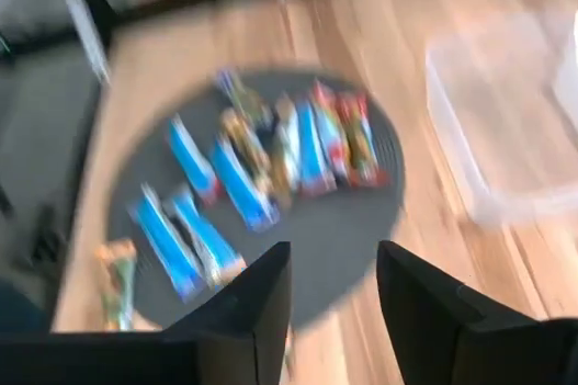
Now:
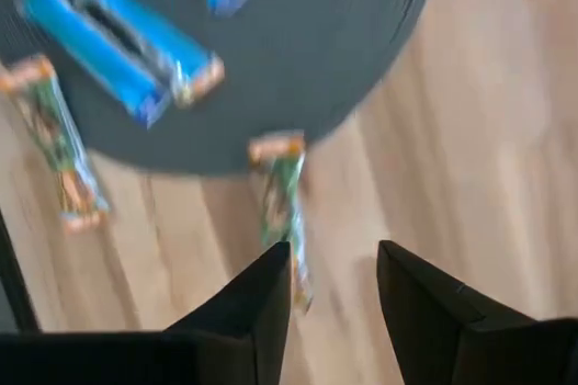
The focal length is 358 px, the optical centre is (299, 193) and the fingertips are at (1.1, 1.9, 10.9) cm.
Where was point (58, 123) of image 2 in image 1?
[123, 289]
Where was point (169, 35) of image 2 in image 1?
[214, 237]
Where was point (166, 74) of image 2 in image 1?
[205, 262]
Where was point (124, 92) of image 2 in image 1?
[175, 275]
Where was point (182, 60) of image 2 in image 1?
[217, 253]
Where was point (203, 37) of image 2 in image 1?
[235, 243]
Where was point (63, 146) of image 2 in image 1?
[118, 304]
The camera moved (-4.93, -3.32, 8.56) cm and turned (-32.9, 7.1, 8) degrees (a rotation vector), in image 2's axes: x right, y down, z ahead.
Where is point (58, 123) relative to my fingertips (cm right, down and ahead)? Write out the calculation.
In image 1: (123, 289)
Lens distortion: small, but the point shifts too little to triangulate reliably
Estimated depth ~ 27.1 cm
Right of the camera ~ -18.5 cm
Down from the camera ~ -5.4 cm
Offset = (right, down, depth) - fingertips = (-18.5, -5.4, 27.1) - (1.1, 1.9, 10.9) = (-19.6, -7.3, 16.2) cm
Is that point where the fingertips would close? no
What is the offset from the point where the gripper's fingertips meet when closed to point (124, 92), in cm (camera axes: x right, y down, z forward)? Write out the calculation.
In image 1: (175, 275)
Lens distortion: small, but the point shifts too little to triangulate reliably
Estimated depth ~ 26.5 cm
Right of the camera ~ -13.1 cm
Down from the camera ~ -7.6 cm
Offset = (right, down, depth) - fingertips = (-13.1, -7.6, 26.5) - (1.1, 1.9, 10.9) = (-14.2, -9.5, 15.6) cm
Is that point where the fingertips would close? no
